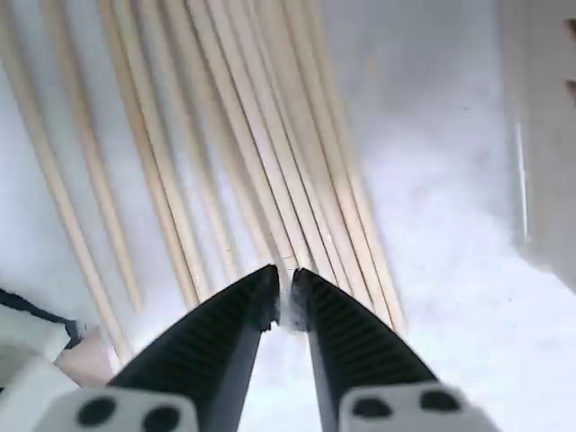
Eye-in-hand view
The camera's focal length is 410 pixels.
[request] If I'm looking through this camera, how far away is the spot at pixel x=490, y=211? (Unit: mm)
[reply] Roughly 193 millimeters.
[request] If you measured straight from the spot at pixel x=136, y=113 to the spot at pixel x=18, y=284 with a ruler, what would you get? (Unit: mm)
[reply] The distance is about 111 millimeters.
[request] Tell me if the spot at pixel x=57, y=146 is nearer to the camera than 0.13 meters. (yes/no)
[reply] No.
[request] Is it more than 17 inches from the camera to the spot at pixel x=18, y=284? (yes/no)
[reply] No.
